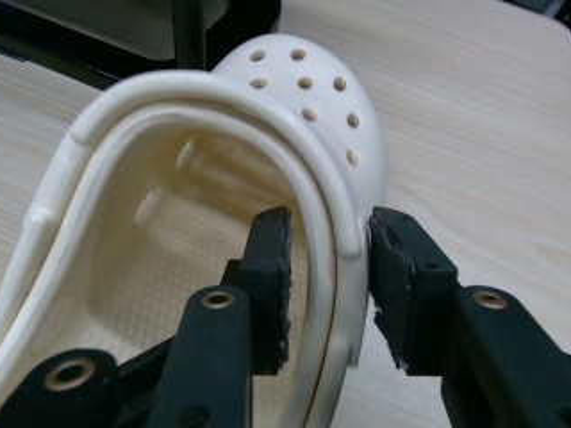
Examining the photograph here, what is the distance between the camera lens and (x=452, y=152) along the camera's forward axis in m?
0.26

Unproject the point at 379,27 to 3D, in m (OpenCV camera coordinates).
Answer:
(0.084, -0.167, 0.344)

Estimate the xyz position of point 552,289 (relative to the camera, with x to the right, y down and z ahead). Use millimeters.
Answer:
(145, 41, 206)

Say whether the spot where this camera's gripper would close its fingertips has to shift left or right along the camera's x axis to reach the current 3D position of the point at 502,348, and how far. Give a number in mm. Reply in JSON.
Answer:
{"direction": "right", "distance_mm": 21}

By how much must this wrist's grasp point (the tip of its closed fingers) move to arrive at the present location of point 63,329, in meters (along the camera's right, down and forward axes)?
(-0.081, 0.029, 0.010)

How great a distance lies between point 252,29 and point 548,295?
0.843ft

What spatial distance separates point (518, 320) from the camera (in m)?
0.06

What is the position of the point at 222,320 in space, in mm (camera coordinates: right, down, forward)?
(-11, 18, 65)

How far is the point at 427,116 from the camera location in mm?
278

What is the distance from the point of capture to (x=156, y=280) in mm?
169

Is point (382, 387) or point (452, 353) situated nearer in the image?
point (452, 353)

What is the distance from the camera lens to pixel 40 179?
195 mm

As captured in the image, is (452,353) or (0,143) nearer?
(452,353)

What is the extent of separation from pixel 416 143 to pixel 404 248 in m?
0.20

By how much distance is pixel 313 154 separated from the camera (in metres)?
0.09

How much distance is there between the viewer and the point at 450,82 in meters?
0.31

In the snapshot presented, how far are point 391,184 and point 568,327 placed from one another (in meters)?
0.12

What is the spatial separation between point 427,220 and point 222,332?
18.3 cm

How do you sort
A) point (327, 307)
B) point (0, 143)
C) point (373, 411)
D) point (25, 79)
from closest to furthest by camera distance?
1. point (327, 307)
2. point (373, 411)
3. point (0, 143)
4. point (25, 79)

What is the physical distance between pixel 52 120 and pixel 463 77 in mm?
301

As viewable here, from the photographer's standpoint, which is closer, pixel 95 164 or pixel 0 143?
pixel 95 164

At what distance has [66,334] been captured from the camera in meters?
0.13

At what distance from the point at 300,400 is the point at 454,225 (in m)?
0.16

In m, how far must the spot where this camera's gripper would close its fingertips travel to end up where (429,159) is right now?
0.17

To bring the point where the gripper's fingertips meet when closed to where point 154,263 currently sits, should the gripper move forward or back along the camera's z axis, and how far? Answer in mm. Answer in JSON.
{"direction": "forward", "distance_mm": 59}

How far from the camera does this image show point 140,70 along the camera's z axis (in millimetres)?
236

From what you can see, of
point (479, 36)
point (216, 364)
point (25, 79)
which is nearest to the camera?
point (216, 364)
